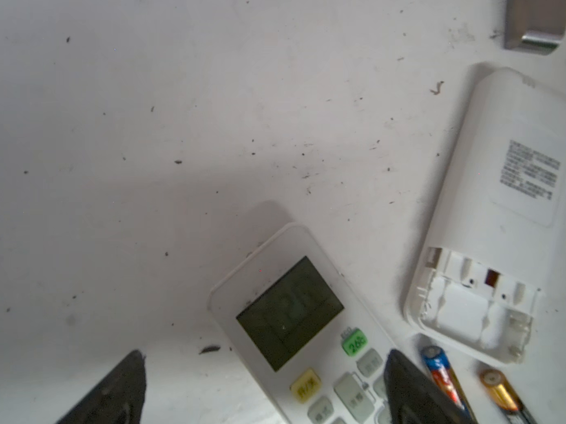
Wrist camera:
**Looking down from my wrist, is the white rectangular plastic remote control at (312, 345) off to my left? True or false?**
false

